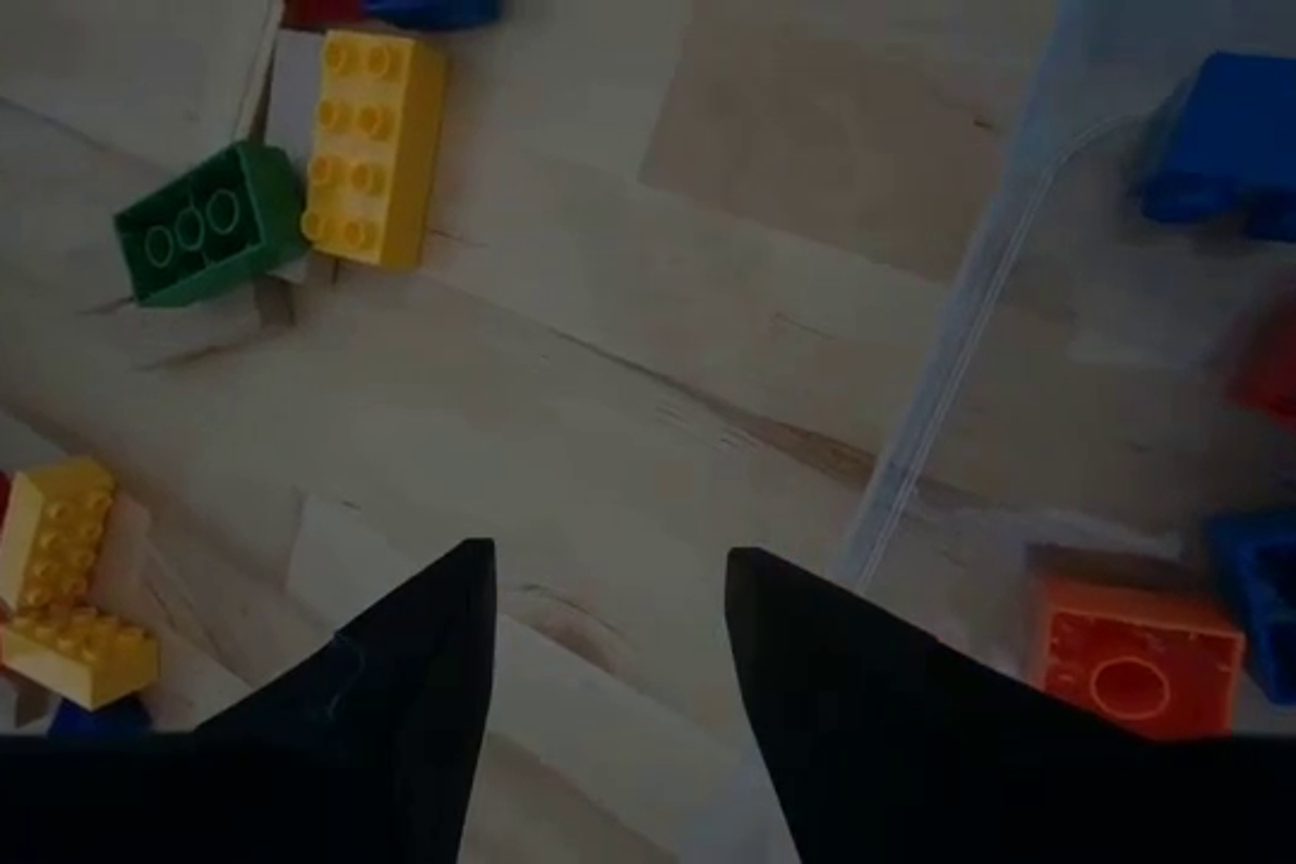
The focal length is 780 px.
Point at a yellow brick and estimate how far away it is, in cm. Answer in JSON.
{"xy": [382, 70], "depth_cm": 22.1}
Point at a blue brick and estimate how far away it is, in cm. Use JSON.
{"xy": [1256, 541], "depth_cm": 14.6}
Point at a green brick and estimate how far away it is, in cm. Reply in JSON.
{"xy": [212, 229], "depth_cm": 24.2}
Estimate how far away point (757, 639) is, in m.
0.094
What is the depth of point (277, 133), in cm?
24.9
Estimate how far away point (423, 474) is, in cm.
26.0
